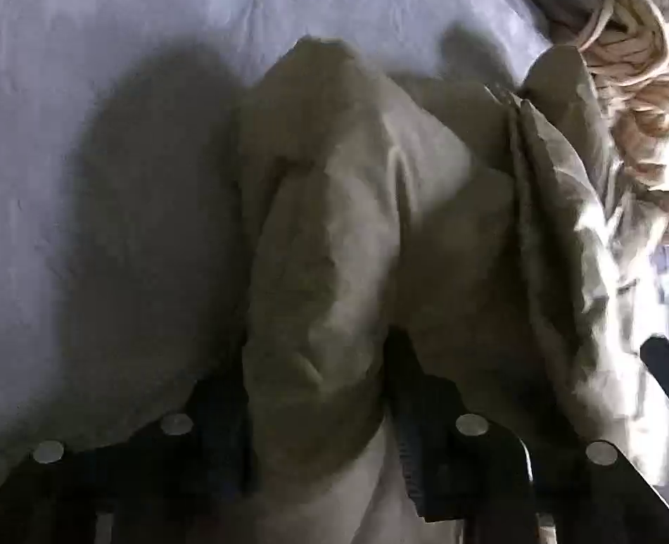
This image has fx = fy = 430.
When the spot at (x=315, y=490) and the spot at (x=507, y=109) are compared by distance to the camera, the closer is the spot at (x=315, y=490).
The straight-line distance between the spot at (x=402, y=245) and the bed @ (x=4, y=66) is 11 cm.
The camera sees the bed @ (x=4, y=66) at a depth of 7 cm.
